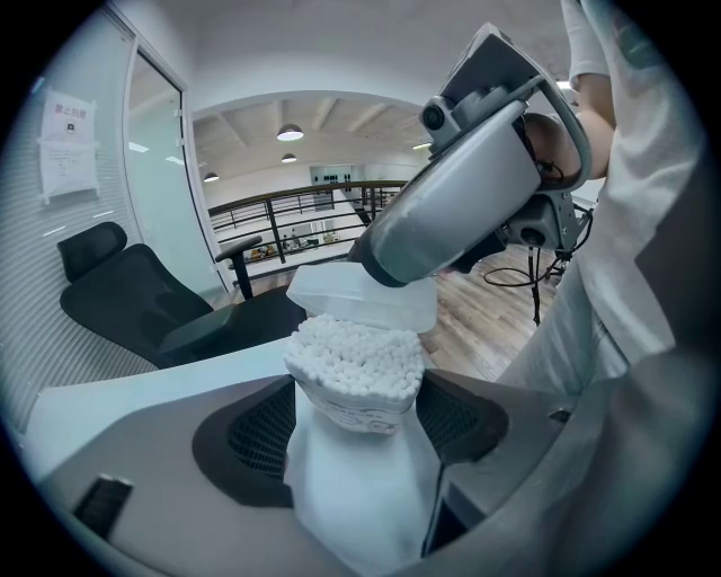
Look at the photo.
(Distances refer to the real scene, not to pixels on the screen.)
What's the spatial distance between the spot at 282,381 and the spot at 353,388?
37 millimeters

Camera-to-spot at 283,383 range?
72 millimeters

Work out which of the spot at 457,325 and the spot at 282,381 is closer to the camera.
the spot at 282,381

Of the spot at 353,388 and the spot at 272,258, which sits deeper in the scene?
the spot at 272,258

